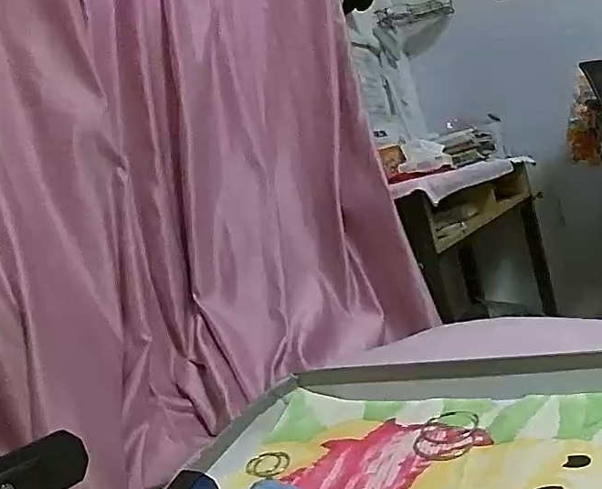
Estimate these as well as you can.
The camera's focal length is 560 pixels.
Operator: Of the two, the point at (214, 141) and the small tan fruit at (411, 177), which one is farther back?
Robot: not in this picture
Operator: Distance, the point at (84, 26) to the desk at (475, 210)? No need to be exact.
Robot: 1.1 metres
